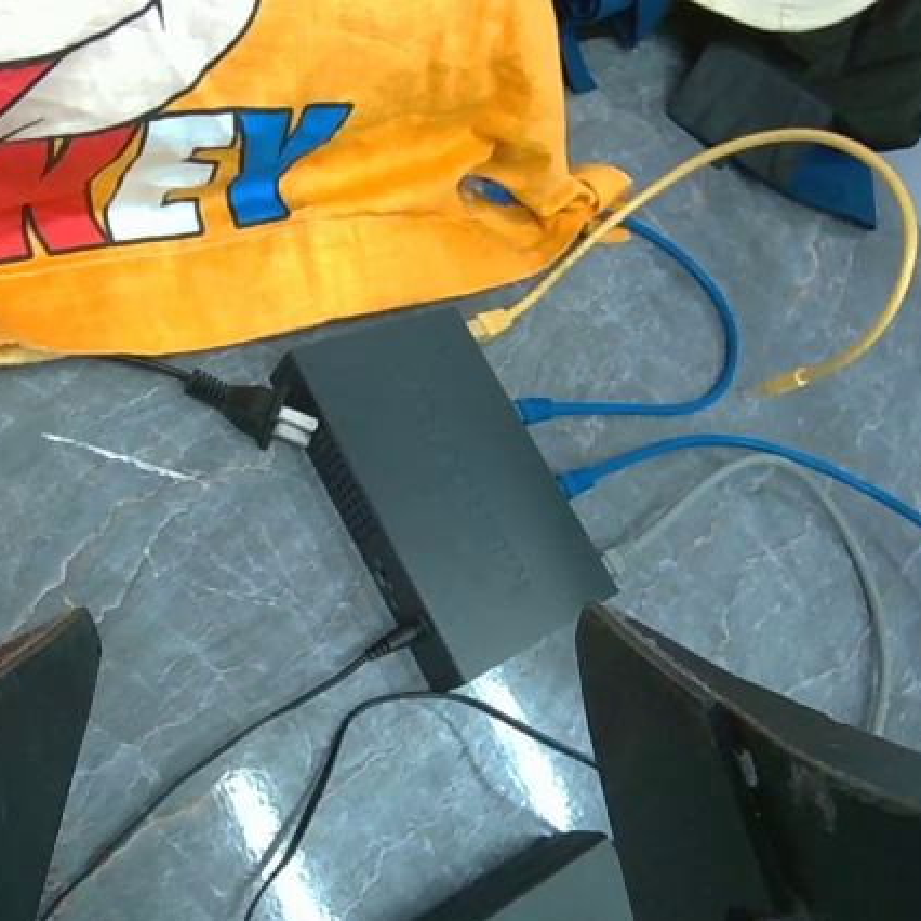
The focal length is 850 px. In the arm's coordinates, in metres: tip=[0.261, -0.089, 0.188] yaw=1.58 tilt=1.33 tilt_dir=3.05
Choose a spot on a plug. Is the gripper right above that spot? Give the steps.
Plug: pixel (256, 409)
Where the gripper would land: (151, 770)
Offset right in the image ~ 0.026 m
Offset up in the image ~ 0.143 m
Image right, in the arm's axes = (cos(yaw), sin(yaw)) = (cos(1.58), sin(1.58)) = (-0.009, 1.000)
Image up, in the arm's axes = (-sin(yaw), cos(yaw)) = (-1.000, -0.009)
Move = offset right * image right + offset up * image up = 0.026 * (-0.009, 1.000) + 0.143 * (-1.000, -0.009) = (-0.143, 0.025) m
Target = tip + move = (0.261, -0.089) + (-0.143, 0.025) = (0.118, -0.064) m
Length of the move = sqrt((-0.143)**2 + 0.025**2) = 0.145 m
Lined up (within 0.02 m)? 0.145 >= 0.02, so no
